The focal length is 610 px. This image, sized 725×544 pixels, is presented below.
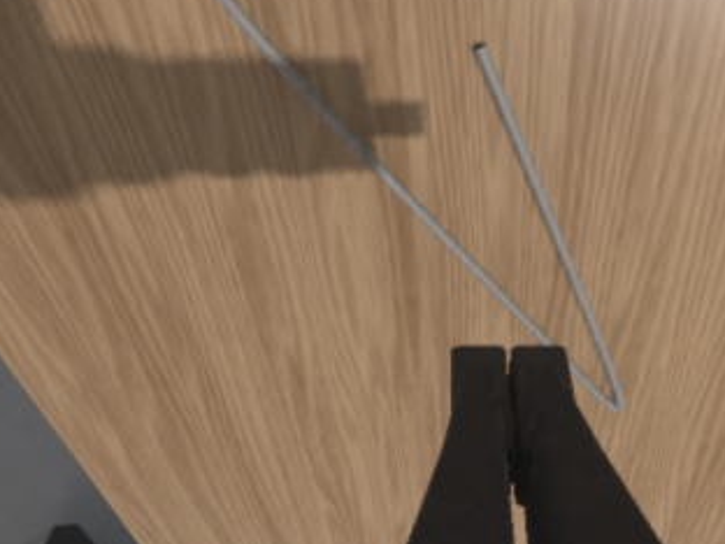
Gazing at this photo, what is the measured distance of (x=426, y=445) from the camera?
1.030ft

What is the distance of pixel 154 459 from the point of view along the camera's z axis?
34.0 cm

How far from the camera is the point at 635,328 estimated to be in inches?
9.76

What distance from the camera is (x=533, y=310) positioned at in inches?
9.71

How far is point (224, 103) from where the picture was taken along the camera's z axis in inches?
7.96

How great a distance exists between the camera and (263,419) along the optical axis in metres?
0.310

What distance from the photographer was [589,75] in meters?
0.181

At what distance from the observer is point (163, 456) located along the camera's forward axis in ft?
1.109

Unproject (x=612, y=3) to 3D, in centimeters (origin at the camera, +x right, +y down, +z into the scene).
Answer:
(7.2, -7.7, 16.7)

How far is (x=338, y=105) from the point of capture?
0.198m
